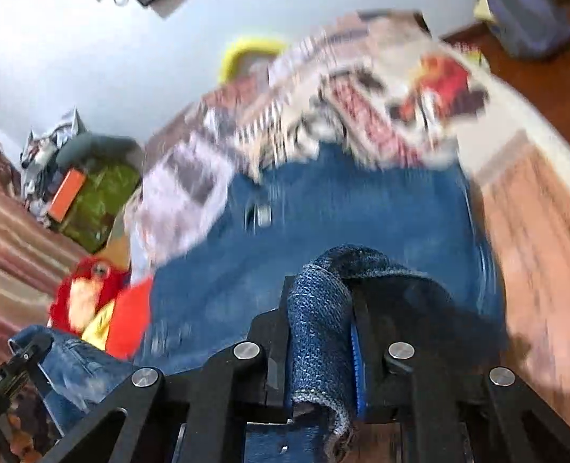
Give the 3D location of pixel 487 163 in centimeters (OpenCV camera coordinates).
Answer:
(22.9, -7.5, 31.4)

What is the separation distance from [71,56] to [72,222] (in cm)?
90.8

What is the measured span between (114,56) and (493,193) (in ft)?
5.528

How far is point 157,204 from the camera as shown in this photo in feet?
2.288

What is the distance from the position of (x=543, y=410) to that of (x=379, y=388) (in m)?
0.040

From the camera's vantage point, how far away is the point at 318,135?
493 millimetres

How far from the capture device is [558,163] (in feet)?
0.815

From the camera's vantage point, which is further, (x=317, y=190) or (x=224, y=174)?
(x=224, y=174)

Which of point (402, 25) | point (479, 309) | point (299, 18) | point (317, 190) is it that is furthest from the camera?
point (299, 18)

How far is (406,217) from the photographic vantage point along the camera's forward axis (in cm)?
29.2

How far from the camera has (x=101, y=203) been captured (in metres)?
1.572

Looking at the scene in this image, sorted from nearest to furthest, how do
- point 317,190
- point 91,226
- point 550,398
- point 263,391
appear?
point 263,391
point 550,398
point 317,190
point 91,226

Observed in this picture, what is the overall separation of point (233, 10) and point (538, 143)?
131.7 cm

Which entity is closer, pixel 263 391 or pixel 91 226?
pixel 263 391

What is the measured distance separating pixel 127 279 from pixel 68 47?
1.326 m

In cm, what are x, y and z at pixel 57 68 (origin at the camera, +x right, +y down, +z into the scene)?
(-127.7, -84.4, 130.6)

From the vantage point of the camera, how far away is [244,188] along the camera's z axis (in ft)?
1.489

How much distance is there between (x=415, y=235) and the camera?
0.276m

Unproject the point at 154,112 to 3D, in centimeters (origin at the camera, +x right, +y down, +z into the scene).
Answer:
(-71.4, -62.0, 157.9)

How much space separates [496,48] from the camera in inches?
39.80

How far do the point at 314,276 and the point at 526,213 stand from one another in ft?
0.827

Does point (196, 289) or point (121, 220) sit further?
point (121, 220)

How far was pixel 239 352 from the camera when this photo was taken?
79 mm
